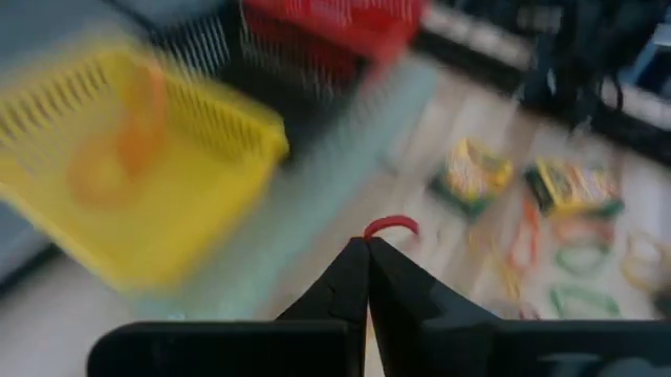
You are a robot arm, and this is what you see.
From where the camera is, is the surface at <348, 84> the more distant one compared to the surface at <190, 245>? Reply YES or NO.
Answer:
YES
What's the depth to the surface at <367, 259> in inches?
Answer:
3.4 inches or so.
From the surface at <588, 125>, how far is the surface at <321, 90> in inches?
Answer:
approx 18.4 inches
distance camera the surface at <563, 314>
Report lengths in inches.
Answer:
Roughly 14.0 inches from the viewpoint.
